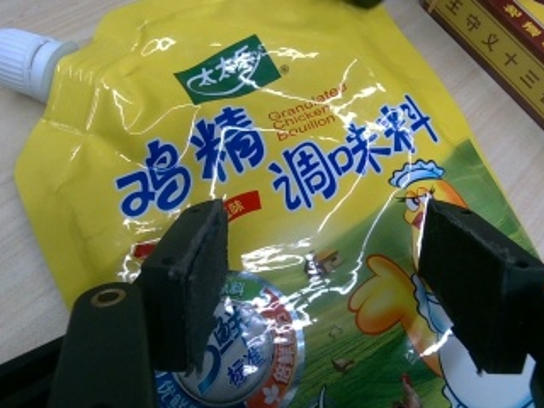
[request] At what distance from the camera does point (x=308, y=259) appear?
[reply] ~0.108 m
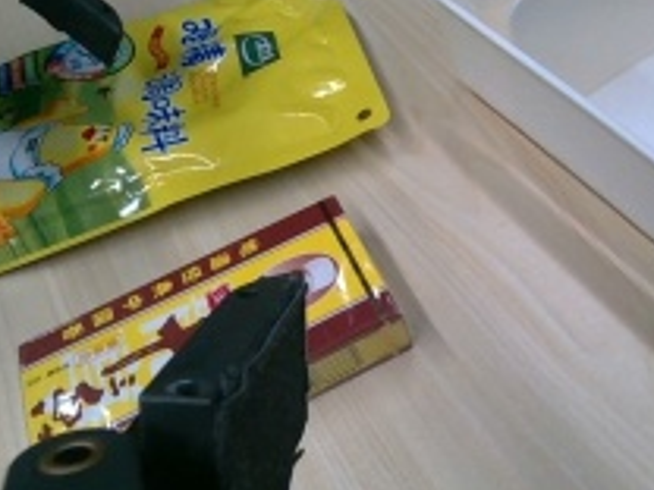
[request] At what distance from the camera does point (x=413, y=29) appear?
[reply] ~0.334 m
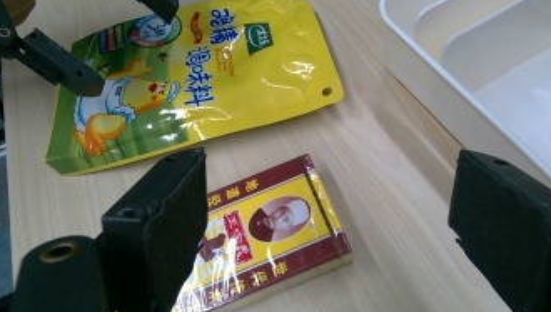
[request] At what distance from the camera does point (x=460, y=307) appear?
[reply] ~0.171 m
